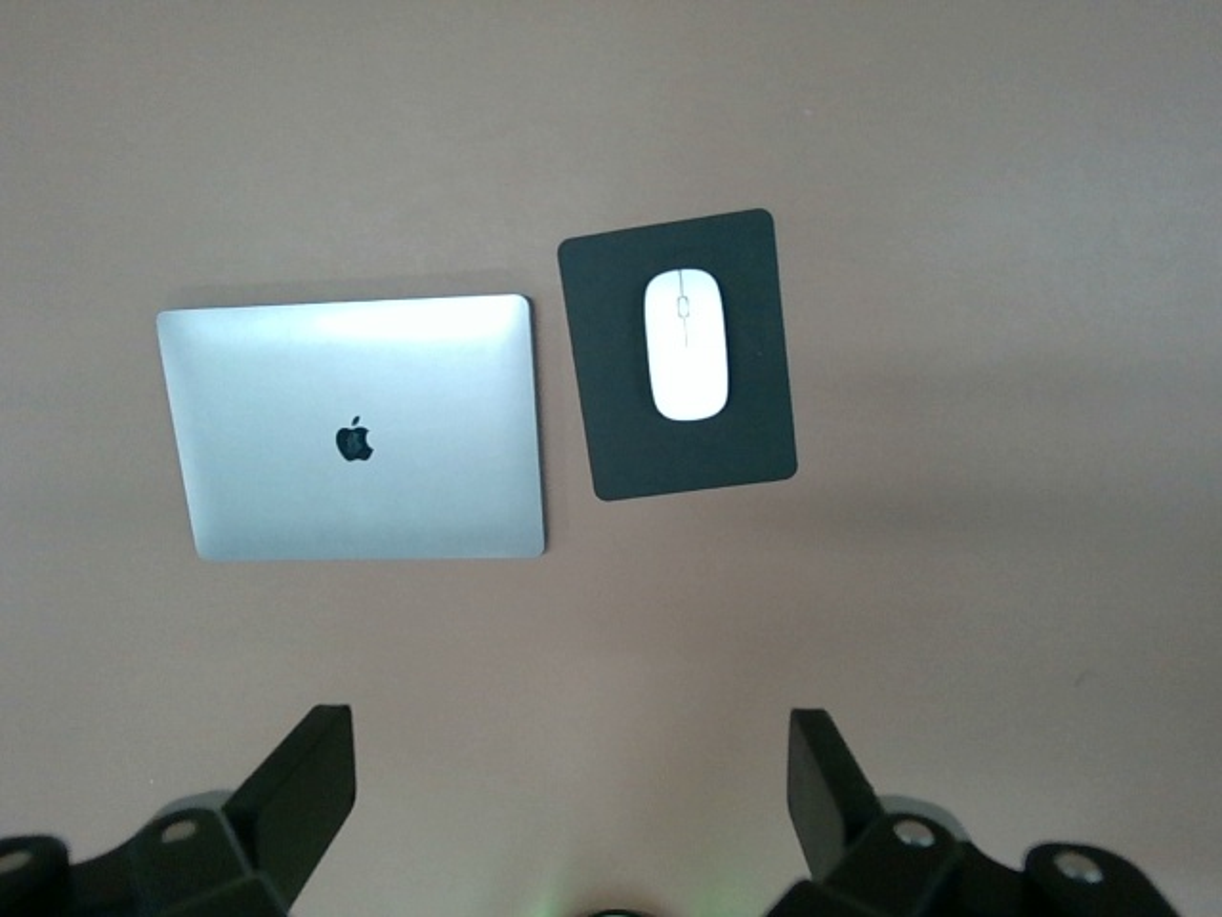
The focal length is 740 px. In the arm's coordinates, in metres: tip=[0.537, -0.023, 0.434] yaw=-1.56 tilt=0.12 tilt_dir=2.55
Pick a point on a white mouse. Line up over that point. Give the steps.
White mouse: pixel (684, 319)
Going straight down, the gripper lands at: (641, 441)
Error right in the image ≈ 0.034 m
Error up in the image ≈ 0.095 m
Image right, in the arm's axes = (cos(yaw), sin(yaw)) = (cos(-1.56), sin(-1.56)) = (0.011, -1.000)
Image up, in the arm's axes = (-sin(yaw), cos(yaw)) = (1.000, 0.011)
Move = error right × image right + error up × image up = 0.034 × (0.011, -1.000) + 0.095 × (1.000, 0.011) = (0.095, -0.033) m
New position = tip + move = (0.537, -0.023) + (0.095, -0.033) = (0.632, -0.056) m
Length of the move = √(0.095² + (-0.033)²) = 0.101 m
Lined up already (within 0.02 m)? 0.101 ≥ 0.02, so no
